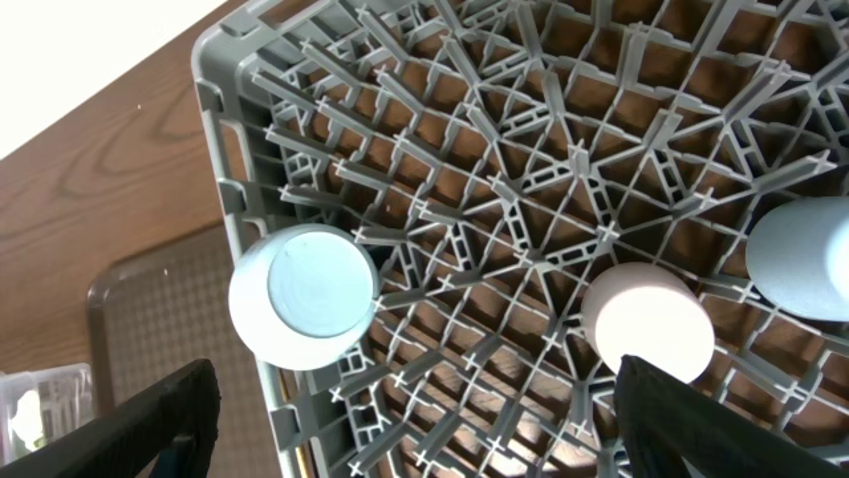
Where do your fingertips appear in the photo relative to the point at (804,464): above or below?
above

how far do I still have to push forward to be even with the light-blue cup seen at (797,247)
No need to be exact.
13 cm

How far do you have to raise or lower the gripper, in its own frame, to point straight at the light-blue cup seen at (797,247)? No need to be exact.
3 cm down

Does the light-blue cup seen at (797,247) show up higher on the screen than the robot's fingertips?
yes

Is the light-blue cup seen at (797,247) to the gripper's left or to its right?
right

